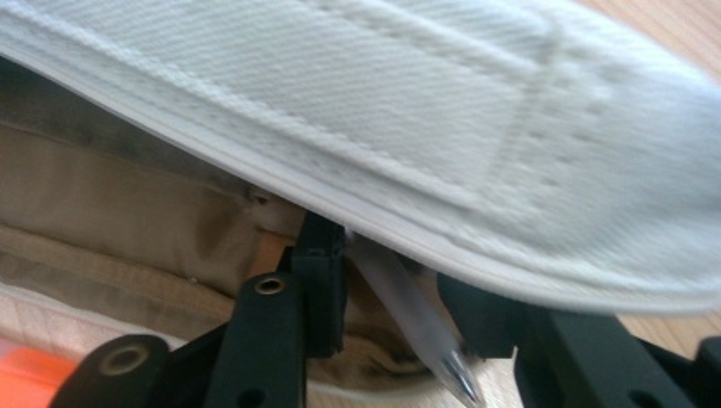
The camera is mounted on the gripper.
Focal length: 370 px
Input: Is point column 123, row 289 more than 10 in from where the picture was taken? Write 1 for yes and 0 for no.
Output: 0
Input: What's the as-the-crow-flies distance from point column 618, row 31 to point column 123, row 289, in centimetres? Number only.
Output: 13
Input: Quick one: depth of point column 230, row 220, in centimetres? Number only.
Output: 12
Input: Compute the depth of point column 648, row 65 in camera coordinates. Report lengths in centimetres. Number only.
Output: 4
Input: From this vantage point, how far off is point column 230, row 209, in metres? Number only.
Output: 0.12
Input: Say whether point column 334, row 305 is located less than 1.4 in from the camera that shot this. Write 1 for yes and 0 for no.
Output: 0
